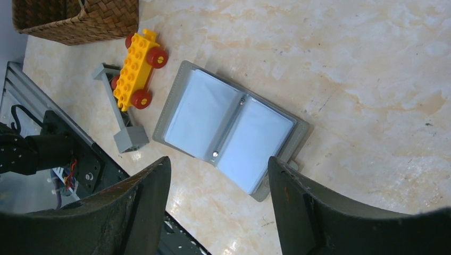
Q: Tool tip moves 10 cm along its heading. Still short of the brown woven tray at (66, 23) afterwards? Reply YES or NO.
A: YES.
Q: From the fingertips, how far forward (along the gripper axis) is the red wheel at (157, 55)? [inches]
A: 7.4 in in the pointing direction.
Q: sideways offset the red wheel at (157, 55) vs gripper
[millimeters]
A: My estimate is 85 mm to the left.
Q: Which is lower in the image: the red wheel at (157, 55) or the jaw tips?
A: In the image, the jaw tips appear lower than the red wheel at (157, 55).
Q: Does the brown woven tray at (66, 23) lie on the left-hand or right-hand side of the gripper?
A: It's left for the brown woven tray at (66, 23).
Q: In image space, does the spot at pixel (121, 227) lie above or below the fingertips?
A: In the shot, the spot at pixel (121, 227) is below the fingertips.
